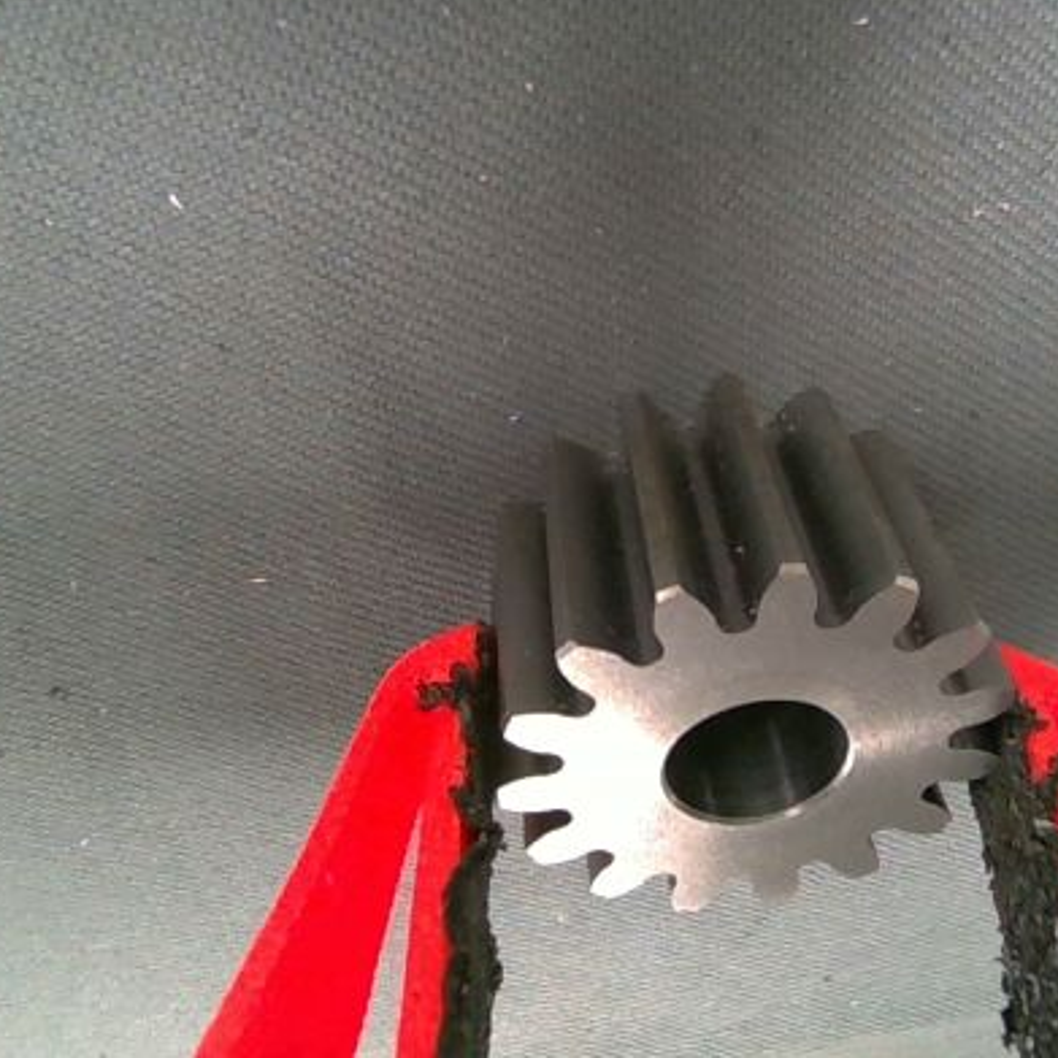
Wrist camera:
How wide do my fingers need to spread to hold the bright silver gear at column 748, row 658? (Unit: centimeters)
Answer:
Probably around 3.5 centimeters.
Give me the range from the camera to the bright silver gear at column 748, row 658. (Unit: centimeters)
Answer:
I'd estimate 7.4 centimeters.
